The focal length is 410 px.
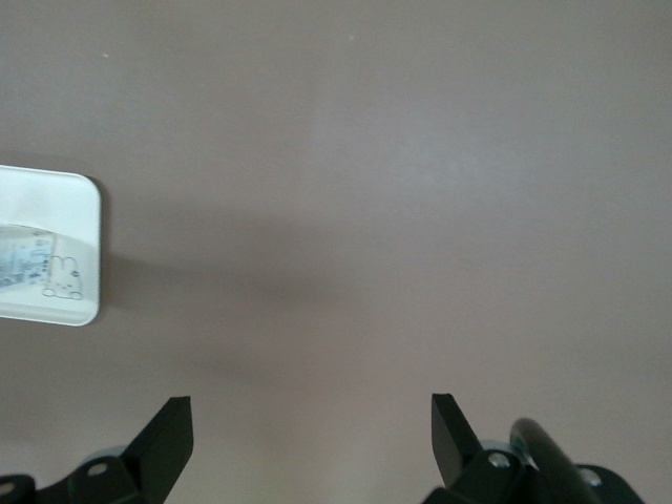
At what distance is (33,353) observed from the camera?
61.0 cm

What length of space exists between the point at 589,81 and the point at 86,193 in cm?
68.5

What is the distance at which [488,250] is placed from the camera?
55.3cm

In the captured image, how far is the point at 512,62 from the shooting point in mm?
512

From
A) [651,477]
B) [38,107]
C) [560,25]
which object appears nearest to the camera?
[560,25]

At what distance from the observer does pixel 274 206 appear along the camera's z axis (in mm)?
557

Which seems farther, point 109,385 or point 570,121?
point 109,385

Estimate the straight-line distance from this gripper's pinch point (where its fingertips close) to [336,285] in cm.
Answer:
40.7

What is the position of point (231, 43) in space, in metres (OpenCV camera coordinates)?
(-0.139, -0.273, 0.524)

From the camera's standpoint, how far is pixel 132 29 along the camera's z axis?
0.53 m

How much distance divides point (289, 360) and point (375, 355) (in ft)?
0.41

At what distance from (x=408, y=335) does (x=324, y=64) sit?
38.4cm

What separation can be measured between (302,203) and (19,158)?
401 mm

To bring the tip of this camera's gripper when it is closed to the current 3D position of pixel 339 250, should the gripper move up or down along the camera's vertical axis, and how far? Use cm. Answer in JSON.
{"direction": "up", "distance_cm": 6.4}

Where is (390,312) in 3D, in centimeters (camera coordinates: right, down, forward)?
(7.2, 8.3, 57.4)

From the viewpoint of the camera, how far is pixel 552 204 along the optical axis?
539 millimetres

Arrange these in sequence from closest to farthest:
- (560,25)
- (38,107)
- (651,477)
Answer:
(560,25) < (38,107) < (651,477)

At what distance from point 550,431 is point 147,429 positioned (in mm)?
632

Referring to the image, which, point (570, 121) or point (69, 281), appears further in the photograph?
point (69, 281)

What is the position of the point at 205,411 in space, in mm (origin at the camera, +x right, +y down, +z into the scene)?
(-202, 239, 613)

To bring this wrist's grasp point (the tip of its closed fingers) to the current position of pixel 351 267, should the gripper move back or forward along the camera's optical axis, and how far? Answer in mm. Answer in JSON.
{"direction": "forward", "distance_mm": 402}

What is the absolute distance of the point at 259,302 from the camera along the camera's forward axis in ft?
1.90

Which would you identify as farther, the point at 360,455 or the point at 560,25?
the point at 360,455

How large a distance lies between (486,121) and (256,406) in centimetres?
51.7

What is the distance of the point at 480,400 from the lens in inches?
23.21

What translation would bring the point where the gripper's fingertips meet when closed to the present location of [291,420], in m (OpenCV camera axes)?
(-0.060, 0.191, 0.445)

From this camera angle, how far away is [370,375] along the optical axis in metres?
0.59
